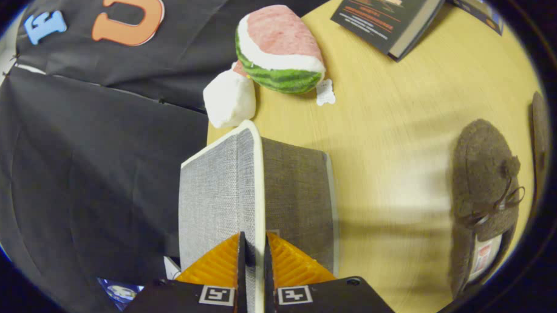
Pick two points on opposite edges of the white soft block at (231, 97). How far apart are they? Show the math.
True size ≈ 12.6 cm
Edge pixels: (204, 104), (255, 92)
Apparent size = √((255 - 204)² + (104 - 92)²) = 52 px
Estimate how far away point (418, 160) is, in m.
0.189
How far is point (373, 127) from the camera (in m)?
0.250
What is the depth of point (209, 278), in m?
0.076
